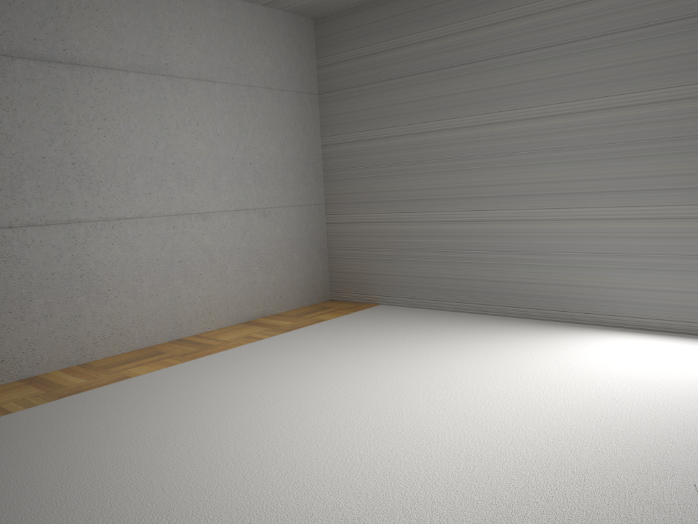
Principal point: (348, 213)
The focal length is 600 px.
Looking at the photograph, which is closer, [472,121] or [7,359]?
[7,359]

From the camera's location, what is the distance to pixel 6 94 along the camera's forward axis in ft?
14.1

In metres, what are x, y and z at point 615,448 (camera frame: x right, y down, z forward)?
(1.18, 1.04, 2.67)

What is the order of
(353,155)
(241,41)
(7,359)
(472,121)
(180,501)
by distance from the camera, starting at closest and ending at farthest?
(180,501) → (7,359) → (472,121) → (241,41) → (353,155)

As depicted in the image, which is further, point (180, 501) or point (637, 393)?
point (637, 393)

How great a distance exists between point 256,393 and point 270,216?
8.82 ft

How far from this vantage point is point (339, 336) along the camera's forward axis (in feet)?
16.5

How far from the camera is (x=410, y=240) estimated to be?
19.8 feet

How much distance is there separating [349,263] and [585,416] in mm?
3770

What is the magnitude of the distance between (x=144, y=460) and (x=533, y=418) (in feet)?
6.28

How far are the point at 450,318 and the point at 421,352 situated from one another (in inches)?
44.5

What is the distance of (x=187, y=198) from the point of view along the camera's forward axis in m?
5.41

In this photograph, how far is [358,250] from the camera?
6.49 metres

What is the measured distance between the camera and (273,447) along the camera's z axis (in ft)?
9.50

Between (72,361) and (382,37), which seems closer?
(72,361)

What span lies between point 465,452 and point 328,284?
4.15 meters

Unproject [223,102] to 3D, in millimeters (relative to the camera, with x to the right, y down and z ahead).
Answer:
(-1191, -1056, 5736)

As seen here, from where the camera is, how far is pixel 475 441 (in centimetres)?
283

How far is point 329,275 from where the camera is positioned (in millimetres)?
6796

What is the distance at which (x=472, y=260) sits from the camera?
5.60 meters

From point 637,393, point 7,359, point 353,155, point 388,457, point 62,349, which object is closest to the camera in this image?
point 388,457

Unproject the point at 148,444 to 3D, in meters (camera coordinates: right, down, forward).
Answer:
(-1.00, 1.15, 3.01)

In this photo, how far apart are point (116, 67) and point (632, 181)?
4198mm
